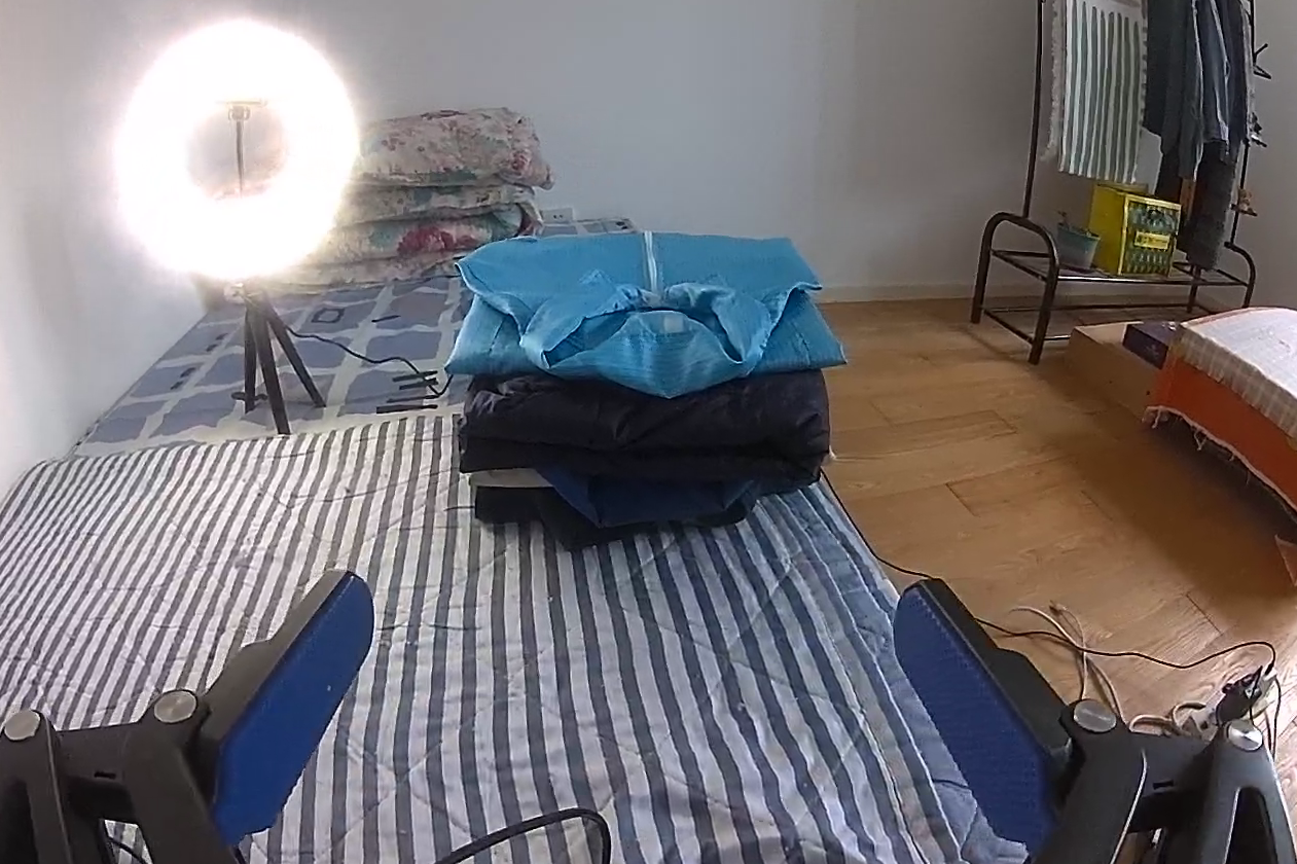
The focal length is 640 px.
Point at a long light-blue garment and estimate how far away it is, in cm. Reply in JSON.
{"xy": [660, 314], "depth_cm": 51.3}
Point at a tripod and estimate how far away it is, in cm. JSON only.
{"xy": [260, 328], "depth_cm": 70.5}
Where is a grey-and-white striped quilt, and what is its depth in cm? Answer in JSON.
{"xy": [712, 690], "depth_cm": 38.2}
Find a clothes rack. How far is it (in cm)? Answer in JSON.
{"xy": [1054, 282], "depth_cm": 150.9}
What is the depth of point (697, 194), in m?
1.811
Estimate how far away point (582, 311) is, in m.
0.535
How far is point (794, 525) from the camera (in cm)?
53.0
